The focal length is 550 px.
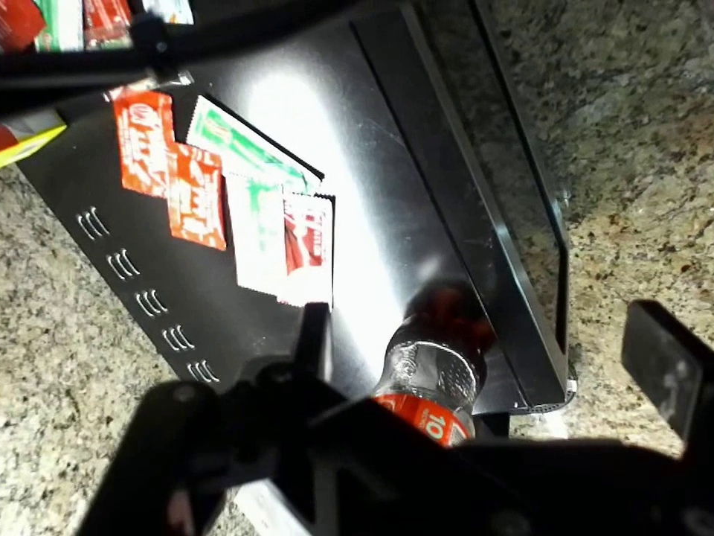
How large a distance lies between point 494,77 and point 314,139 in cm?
23.4

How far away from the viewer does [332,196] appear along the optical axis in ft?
1.20

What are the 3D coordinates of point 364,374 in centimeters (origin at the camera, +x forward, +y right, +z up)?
(44.2, 0.6, -8.6)

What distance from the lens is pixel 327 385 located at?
0.369 ft

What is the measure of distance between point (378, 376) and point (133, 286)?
22.7cm

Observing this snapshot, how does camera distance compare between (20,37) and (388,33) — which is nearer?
(388,33)

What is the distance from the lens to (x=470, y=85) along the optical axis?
19.50 inches

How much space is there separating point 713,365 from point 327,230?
281mm

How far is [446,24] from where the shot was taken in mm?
474

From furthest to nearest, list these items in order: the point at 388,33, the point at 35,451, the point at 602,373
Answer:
the point at 602,373 > the point at 35,451 > the point at 388,33

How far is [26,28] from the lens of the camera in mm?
365

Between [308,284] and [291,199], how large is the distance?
7.0cm

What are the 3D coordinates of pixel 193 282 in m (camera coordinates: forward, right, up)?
(0.453, -0.134, -0.012)

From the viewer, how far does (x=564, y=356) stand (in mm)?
409

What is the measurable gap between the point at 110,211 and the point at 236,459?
1.248 feet

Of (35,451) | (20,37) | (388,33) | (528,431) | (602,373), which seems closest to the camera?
(388,33)

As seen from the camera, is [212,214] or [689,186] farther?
[689,186]

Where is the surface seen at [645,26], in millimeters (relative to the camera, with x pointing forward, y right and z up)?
(503, 272, 227)

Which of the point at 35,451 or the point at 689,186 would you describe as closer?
the point at 35,451

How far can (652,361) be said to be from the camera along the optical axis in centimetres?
14.2

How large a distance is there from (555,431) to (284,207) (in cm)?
61.2

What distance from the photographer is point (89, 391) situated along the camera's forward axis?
1.747 feet

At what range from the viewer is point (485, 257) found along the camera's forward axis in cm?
35.4
